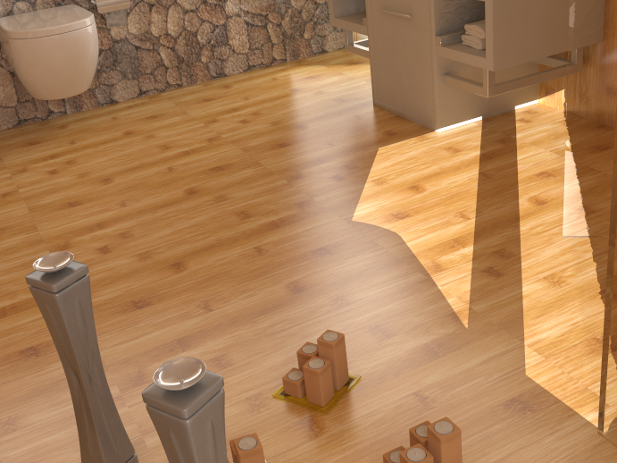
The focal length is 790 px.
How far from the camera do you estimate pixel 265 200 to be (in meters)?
2.66

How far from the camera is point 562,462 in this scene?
1.46 m

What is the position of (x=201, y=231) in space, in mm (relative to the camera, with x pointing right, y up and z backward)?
(-339, 2, -2500)

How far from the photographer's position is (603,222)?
6.93ft

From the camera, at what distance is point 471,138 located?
9.70ft

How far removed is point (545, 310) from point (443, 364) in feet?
1.05

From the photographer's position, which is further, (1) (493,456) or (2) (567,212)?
(2) (567,212)

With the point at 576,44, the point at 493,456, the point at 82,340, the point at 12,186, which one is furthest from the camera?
the point at 12,186

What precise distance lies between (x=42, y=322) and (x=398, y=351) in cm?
96

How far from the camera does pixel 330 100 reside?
11.7ft

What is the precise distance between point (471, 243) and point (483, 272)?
163 mm

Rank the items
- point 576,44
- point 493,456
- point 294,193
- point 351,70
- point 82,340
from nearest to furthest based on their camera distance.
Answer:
point 82,340, point 493,456, point 576,44, point 294,193, point 351,70

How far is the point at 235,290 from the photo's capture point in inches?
84.5

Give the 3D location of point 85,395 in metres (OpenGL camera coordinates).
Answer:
(-0.40, -0.30, -1.43)

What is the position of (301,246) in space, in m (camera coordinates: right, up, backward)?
(-0.02, -0.04, -2.33)

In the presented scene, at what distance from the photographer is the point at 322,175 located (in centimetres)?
280

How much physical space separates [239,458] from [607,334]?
683 mm

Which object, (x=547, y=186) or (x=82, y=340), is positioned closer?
(x=82, y=340)

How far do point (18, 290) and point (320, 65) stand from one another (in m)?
2.31

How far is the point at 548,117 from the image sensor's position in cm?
307

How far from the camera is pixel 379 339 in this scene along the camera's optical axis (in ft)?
6.13

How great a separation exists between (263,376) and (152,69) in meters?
2.51

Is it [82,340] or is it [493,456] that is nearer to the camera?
[82,340]
